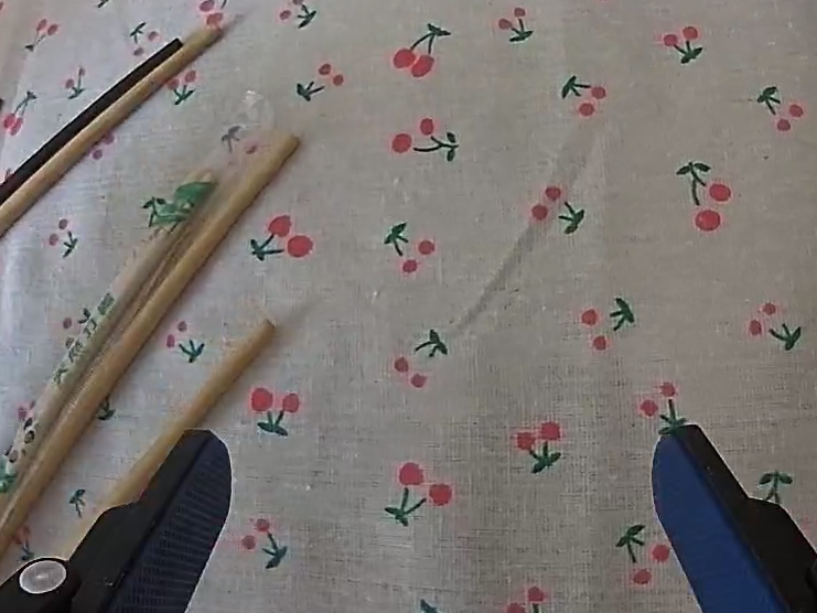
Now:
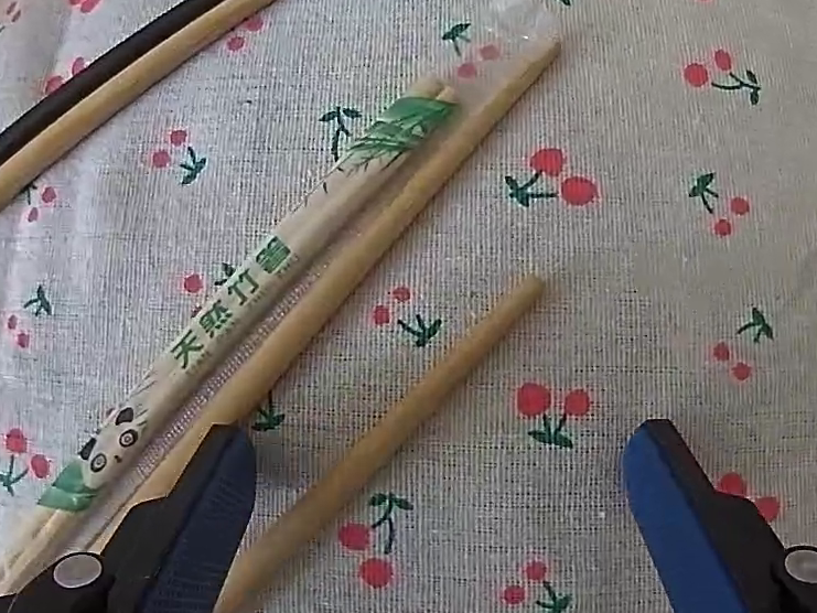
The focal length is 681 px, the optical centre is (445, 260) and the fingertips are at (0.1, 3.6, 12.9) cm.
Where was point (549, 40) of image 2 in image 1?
[289, 132]
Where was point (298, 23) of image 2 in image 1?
[134, 137]
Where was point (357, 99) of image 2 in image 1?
[165, 190]
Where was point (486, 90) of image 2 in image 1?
[242, 177]
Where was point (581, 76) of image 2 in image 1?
[312, 156]
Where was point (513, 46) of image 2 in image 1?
[265, 141]
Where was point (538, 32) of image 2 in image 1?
[283, 127]
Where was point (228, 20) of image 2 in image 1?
[93, 138]
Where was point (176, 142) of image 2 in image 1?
[62, 227]
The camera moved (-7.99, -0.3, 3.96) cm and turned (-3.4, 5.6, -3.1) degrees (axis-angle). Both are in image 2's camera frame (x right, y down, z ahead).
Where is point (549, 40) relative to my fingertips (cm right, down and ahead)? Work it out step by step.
Same point in image 1: (289, 132)
Lens distortion: small
Without the rotation = (289, 132) rotated by (3.4, -5.6, 3.1) degrees = (223, 75)
Parallax in x = 223 - 549 = -326 px
Pixels from centre = 223 - 445 = -222 px
Depth = (focal length × move right - pixels from centre × move ahead) / parallax = (681 × (-7.99) - (-222) × 3.96) / (-326) = (-5441.19 - (-879.12)) / (-326) = -4562.07 / (-326) = 14.0 cm
Right of the camera ≈ 2.2 cm
Down from the camera ≈ -4.7 cm
Offset = (right, down, depth) - fingertips = (2.2, -4.7, 14.0) - (0.1, 3.6, 12.9) = (2.1, -8.3, 1.1) cm
Between the fingers? no
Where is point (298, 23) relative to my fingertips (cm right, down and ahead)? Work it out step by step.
Same point in image 1: (134, 137)
Lens distortion: too large to triangulate
Depth by eye ≈ 14.1 cm
Right of the camera ≈ -3.2 cm
Down from the camera ≈ -5.2 cm
Offset = (right, down, depth) - fingertips = (-3.2, -5.2, 14.1) - (0.1, 3.6, 12.9) = (-3.3, -8.8, 1.2) cm
Between the fingers? no
